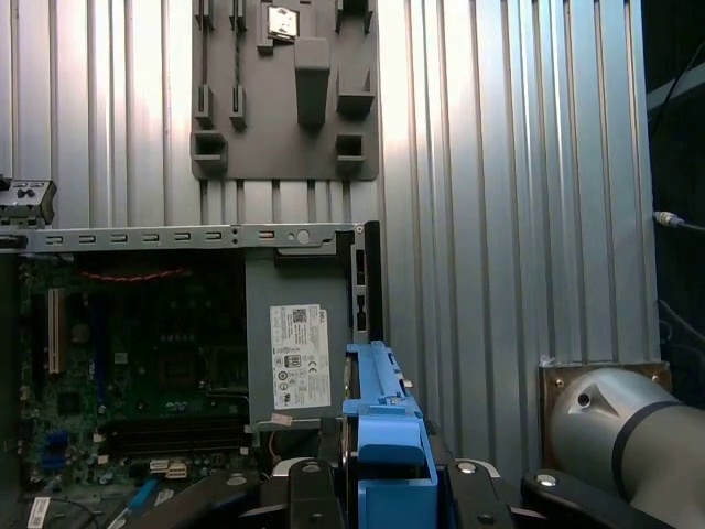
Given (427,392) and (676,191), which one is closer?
(427,392)

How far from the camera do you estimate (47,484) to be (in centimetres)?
44.1

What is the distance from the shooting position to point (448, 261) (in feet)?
1.665

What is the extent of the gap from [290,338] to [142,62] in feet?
1.234

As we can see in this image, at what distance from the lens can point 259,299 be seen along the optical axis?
0.329 m

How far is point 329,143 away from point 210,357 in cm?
26.7

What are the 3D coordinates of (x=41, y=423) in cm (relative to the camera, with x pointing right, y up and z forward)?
(-32.0, -15.7, 44.2)

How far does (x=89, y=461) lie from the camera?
439 millimetres

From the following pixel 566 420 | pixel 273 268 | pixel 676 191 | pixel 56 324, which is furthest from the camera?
pixel 676 191

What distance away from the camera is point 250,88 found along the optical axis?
1.591 feet

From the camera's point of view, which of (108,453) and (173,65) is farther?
(173,65)

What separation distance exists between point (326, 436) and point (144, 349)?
38.4 cm

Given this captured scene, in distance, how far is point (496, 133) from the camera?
518mm

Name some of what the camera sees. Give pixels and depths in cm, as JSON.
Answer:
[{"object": "disk", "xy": [386, 425], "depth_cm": 11.9}]

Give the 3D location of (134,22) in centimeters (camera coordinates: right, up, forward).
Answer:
(-24.6, 28.0, 48.6)

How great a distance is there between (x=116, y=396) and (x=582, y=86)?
64.3 cm

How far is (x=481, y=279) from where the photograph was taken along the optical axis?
0.509m

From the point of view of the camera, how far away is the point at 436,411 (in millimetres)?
500
